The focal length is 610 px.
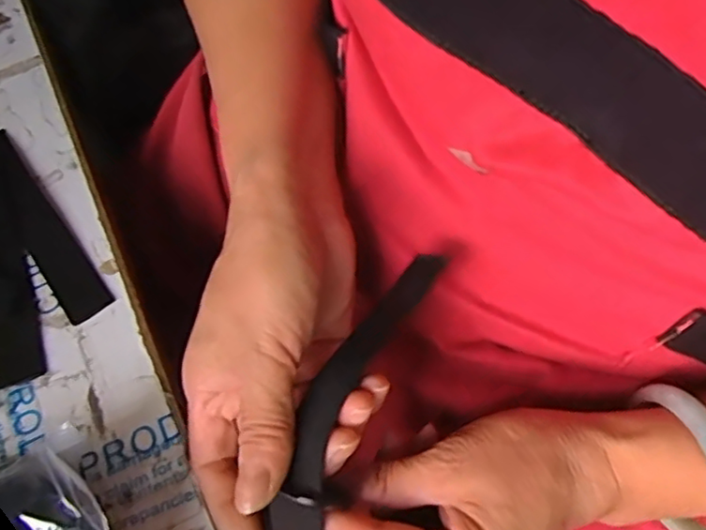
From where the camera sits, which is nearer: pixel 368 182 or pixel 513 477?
pixel 513 477

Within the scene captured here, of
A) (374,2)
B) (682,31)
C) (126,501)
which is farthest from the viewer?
(126,501)

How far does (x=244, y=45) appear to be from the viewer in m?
0.275

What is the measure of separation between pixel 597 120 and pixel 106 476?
254 millimetres

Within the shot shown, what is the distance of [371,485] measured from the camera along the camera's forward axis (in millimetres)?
264

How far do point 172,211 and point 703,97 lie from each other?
298 mm

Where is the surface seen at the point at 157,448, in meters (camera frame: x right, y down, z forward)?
(-0.091, 0.085, 0.285)

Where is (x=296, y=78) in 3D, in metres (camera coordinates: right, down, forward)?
(-0.026, -0.085, 0.279)

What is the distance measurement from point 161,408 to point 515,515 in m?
0.165

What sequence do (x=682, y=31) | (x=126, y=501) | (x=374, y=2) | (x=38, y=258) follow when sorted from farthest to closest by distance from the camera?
1. (x=38, y=258)
2. (x=126, y=501)
3. (x=374, y=2)
4. (x=682, y=31)

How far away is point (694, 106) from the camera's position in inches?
7.14

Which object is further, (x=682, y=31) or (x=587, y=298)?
(x=587, y=298)

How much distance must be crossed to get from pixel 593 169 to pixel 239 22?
0.167m

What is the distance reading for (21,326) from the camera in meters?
0.311

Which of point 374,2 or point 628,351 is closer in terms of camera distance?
point 374,2

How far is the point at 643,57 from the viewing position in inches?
7.21

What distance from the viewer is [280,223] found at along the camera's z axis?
0.246m

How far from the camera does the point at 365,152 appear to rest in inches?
11.34

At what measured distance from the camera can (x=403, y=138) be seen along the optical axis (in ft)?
0.886

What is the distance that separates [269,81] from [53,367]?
17.6cm

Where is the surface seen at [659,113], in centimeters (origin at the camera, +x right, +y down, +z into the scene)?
(9.5, -4.7, 19.1)

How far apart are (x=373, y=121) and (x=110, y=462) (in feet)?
0.650

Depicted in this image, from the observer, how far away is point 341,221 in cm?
27.2
